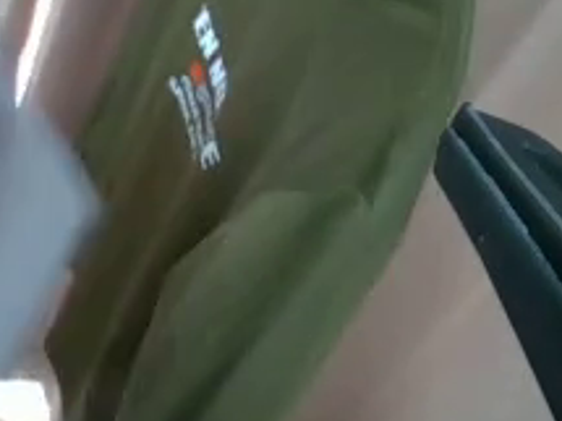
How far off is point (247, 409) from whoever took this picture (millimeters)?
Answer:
422 millimeters
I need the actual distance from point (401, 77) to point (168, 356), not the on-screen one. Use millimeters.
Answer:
195 millimeters
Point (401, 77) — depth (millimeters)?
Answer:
360 millimeters
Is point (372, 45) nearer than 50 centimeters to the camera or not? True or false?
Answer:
true
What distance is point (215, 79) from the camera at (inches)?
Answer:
20.2 inches
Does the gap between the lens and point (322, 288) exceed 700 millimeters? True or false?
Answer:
false
